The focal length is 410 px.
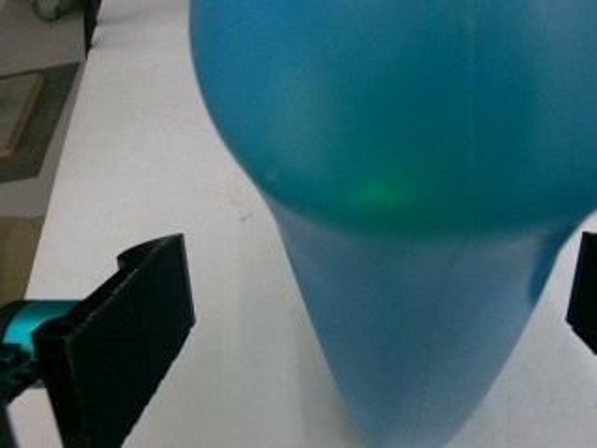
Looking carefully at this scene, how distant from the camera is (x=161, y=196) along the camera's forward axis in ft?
0.829

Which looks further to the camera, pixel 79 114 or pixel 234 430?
pixel 79 114

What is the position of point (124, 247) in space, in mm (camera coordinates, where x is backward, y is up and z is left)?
(-235, -13, 97)

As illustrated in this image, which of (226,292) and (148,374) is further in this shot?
(226,292)

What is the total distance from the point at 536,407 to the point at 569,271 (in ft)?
0.218

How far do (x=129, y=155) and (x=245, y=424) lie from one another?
19.1 cm

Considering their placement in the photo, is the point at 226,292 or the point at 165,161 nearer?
the point at 226,292

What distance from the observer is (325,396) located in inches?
6.67

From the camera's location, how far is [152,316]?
0.083m

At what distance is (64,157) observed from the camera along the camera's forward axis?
0.952 feet

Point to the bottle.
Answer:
(407, 232)

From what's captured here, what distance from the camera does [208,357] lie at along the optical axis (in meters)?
0.189

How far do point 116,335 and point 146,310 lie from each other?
0.033 feet

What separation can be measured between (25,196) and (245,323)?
4.296 feet

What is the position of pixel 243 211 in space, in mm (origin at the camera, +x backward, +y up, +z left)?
(-235, 7, 31)

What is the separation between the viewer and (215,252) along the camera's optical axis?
0.222m

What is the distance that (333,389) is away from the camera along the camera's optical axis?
0.560 feet

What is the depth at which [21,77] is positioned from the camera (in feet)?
5.218
